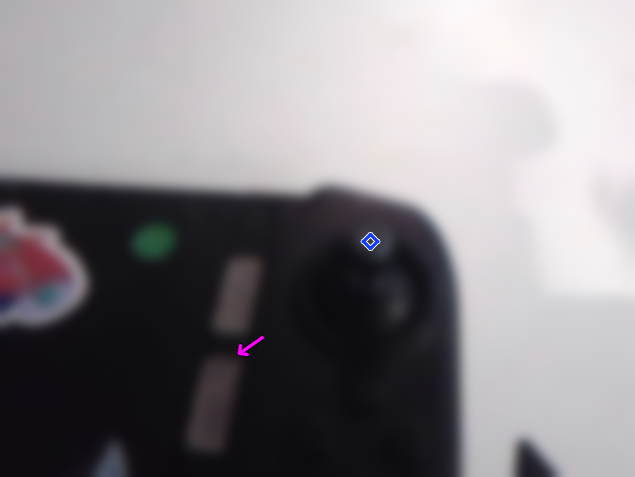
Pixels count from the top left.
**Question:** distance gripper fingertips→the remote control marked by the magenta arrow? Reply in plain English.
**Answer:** I estimate 5.0 centimeters.

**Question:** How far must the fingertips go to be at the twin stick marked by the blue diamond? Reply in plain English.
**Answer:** About 5.6 centimeters from the twin stick marked by the blue diamond.

